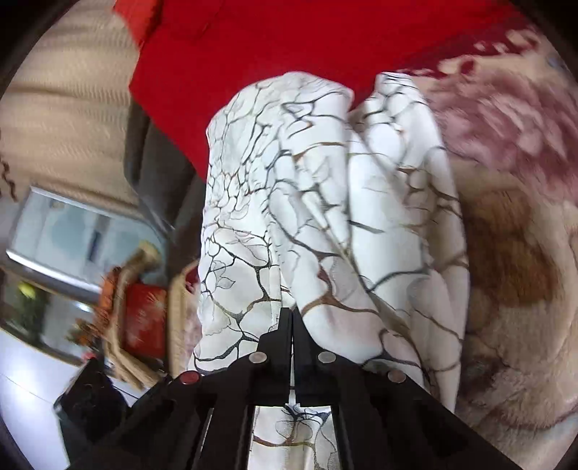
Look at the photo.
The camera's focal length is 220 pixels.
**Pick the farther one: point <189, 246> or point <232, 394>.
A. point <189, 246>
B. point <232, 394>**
A.

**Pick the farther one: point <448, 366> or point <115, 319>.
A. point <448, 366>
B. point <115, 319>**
B.

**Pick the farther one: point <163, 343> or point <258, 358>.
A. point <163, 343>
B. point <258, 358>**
A.

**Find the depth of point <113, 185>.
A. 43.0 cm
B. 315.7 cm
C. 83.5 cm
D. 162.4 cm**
C.

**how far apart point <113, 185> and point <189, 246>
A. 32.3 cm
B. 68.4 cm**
B.

